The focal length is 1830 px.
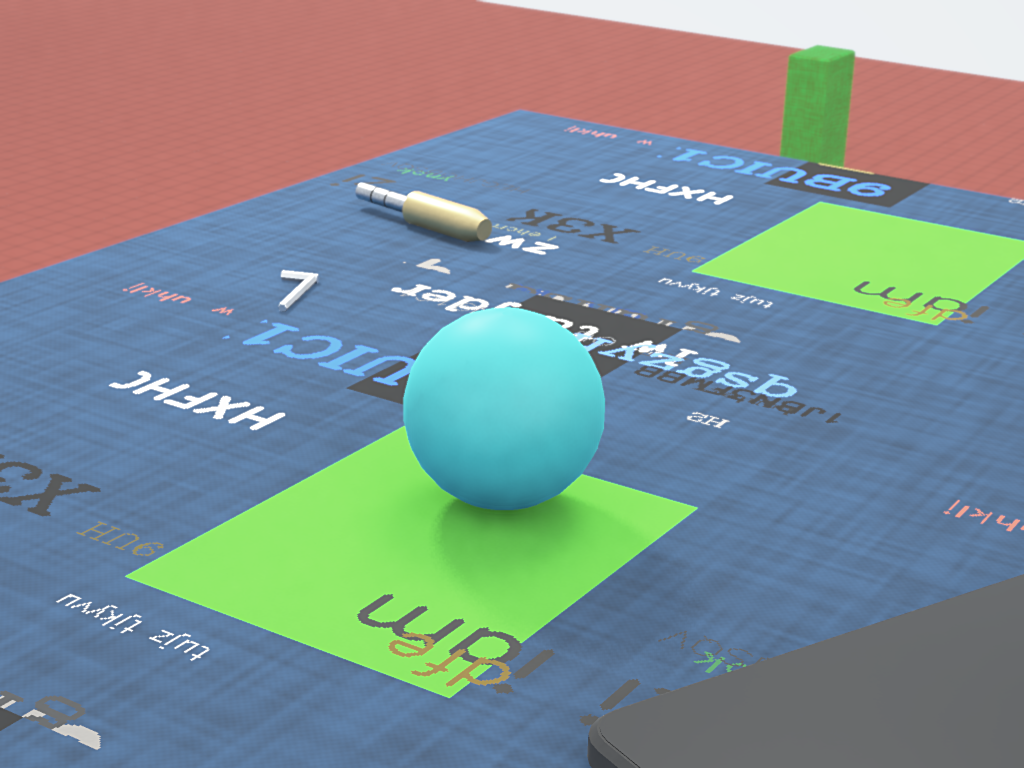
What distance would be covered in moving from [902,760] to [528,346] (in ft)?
0.455

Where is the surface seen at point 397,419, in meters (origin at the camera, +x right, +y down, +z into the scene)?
(-0.032, 0.010, 0.507)

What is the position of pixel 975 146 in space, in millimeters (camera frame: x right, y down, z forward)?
(1085, -556, 4281)

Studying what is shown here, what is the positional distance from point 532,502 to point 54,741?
0.136m

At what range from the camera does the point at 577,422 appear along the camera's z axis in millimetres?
434

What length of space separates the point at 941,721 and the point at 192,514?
0.620 ft

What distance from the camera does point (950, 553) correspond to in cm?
44.2

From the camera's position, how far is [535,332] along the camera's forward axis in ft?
1.433

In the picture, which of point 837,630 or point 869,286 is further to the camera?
point 869,286

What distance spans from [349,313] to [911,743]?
0.286 m

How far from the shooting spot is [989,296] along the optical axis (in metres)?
0.624

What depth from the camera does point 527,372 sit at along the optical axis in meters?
0.429

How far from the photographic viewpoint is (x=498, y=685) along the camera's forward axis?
37.8cm

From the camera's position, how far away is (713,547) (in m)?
0.441

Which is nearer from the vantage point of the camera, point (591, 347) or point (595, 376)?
point (595, 376)

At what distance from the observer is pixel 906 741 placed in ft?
1.144
